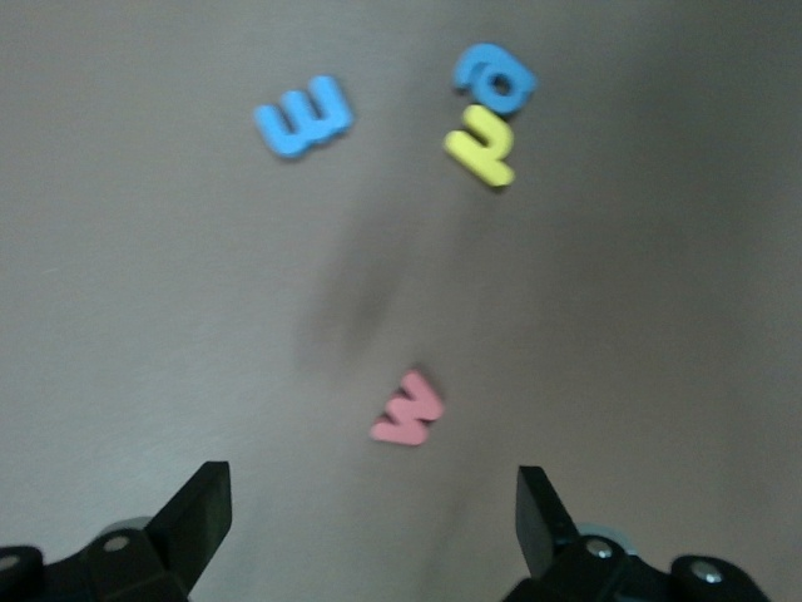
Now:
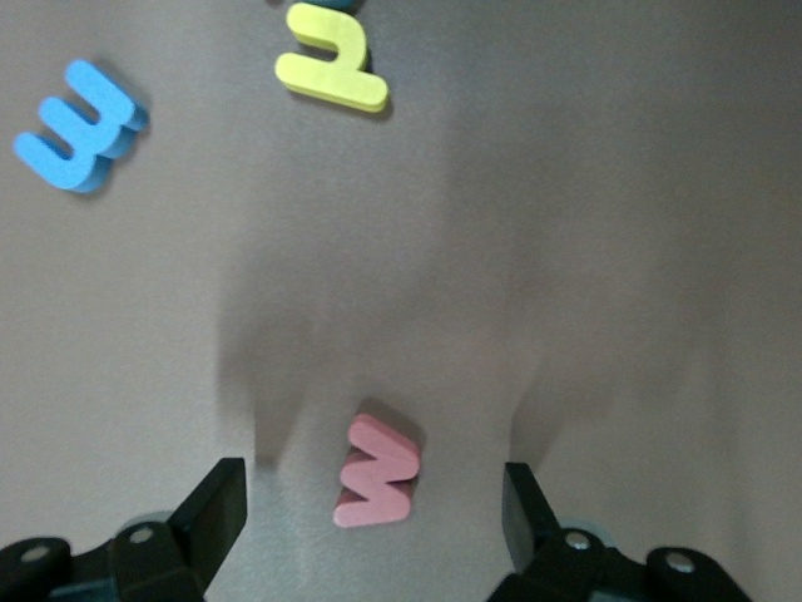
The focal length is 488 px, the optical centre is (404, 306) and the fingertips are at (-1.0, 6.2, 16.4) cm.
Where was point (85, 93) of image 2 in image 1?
[322, 98]
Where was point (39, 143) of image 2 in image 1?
[274, 116]
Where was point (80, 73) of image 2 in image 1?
[324, 85]
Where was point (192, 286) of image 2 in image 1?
[323, 245]
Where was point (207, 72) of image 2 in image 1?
[399, 120]
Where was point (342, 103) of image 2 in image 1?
[477, 174]
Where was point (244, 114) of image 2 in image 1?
[412, 154]
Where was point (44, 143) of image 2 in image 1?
[278, 118]
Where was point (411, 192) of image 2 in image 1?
[497, 243]
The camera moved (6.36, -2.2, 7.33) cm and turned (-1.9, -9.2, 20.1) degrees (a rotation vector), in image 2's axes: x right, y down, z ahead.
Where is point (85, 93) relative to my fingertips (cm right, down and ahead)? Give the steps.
Same point in image 1: (322, 98)
Lens distortion: small
With the camera's turn undone = (322, 98) rotated by (1.9, 9.2, -20.1) degrees = (331, 112)
Parallax in x = 331 − 85 = 246 px
Pixels from centre = 331 − 404 = -73 px
Depth = (focal length × move right − pixels from centre × move ahead) ÷ parallax = (488 × 6.36 − (-73) × 7.33) ÷ 246 = (3103.68 − (-535.09)) ÷ 246 = 3638.77 ÷ 246 = 14.8 cm
Right of the camera = (x − centre x) × depth ÷ focal length = (85 − 404) × 14.8 ÷ 488 = -9.7 cm
Down from the camera = (y − centre y) × depth ÷ focal length = (93 − 306) × 14.8 ÷ 488 = -6.5 cm
From the fingertips = (right, down, depth) − fingertips = (-9.7, -6.5, 14.8) − (-1.0, 6.2, 16.4) = (-8.7, -12.7, -1.6) cm
Between the fingers? no
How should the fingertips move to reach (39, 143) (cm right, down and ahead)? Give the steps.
Same point in image 1: (274, 116)
Lens distortion: small
With the camera's turn undone = (274, 116) rotated by (1.9, 9.2, -20.1) degrees = (295, 147)
Parallax in x = 295 − 39 = 256 px
Pixels from centre = 295 − 404 = -109 px
Depth = (focal length × move right − pixels from centre × move ahead) ÷ parallax = (488 × 6.36 − (-109) × 7.33) ÷ 256 = (3103.68 − (-798.97)) ÷ 256 = 3902.65 ÷ 256 = 15.2 cm
Right of the camera = (x − centre x) × depth ÷ focal length = (39 − 404) × 15.2 ÷ 488 = -11.4 cm
Down from the camera = (y − centre y) × depth ÷ focal length = (143 − 306) × 15.2 ÷ 488 = -5.1 cm
From the fingertips = (right, down, depth) − fingertips = (-11.4, -5.1, 15.2) − (-1.0, 6.2, 16.4) = (-10.4, -11.3, -1.2) cm
Between the fingers? no
